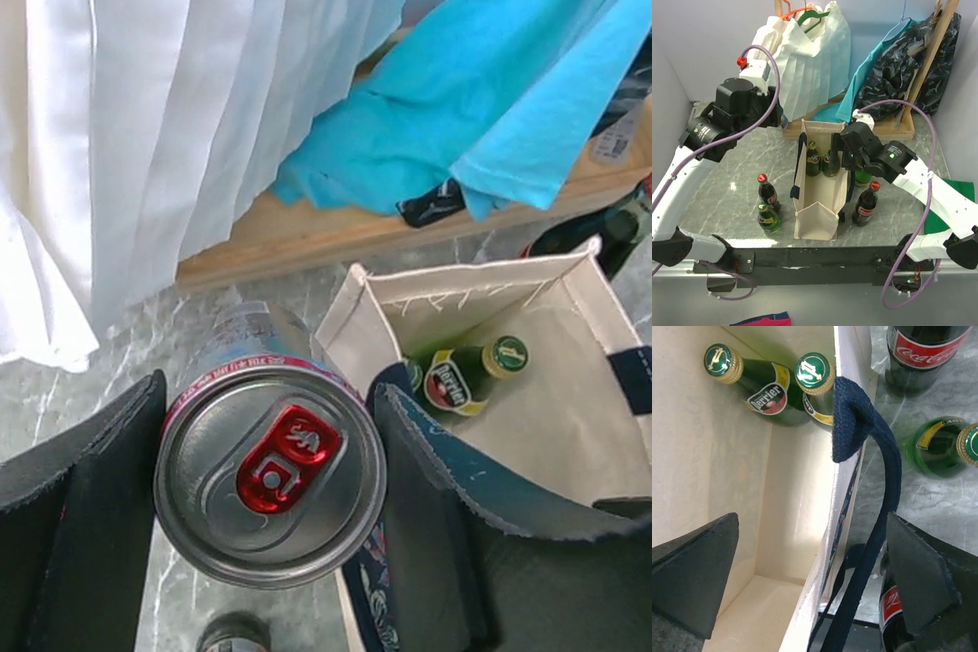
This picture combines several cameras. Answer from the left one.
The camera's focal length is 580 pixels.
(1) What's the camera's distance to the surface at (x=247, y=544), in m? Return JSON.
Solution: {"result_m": 0.125}
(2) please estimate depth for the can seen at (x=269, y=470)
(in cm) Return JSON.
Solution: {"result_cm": 12.3}
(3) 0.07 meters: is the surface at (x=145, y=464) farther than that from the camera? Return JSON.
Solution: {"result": true}
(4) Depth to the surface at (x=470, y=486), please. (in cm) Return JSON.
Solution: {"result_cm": 8.2}
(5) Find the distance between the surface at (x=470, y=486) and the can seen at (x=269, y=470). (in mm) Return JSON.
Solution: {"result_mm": 53}
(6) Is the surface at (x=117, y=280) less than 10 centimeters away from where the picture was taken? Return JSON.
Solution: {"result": false}
